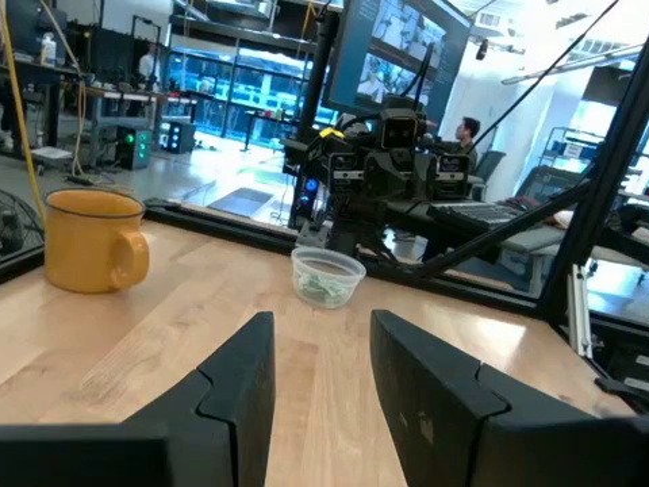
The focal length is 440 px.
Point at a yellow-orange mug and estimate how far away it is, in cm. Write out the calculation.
Location: (93, 240)
Edge pixels: (45, 244), (143, 236)
Size in the image = sqrt((143 - 45)^2 + (244 - 236)^2) = 98 px
Real size: about 11.0 cm
Depth = focal length * real size / size in the image = 440 * 11.0 / 98 = 49.4 cm
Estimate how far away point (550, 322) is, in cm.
72.5
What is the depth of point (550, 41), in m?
4.84
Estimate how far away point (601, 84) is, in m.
4.51
